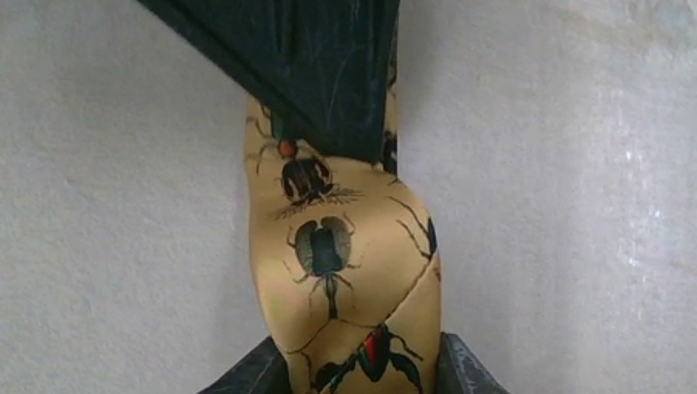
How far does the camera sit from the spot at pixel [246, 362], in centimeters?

12.1

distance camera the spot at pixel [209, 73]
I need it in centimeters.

18.9

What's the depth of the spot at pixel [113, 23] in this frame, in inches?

7.7

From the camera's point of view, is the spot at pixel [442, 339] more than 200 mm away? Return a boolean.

False

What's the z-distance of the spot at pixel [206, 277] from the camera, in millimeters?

178

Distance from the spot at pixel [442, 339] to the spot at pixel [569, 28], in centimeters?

10.1

